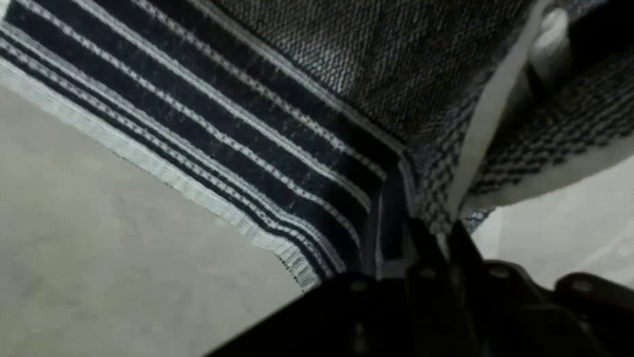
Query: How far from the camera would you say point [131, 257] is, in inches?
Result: 14.5 in.
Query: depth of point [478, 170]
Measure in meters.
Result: 0.157 m.
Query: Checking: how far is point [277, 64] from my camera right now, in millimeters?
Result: 282 mm.
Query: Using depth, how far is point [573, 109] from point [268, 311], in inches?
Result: 11.1 in.
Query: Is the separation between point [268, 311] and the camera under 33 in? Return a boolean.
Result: True
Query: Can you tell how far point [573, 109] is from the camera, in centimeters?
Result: 15.7 cm.
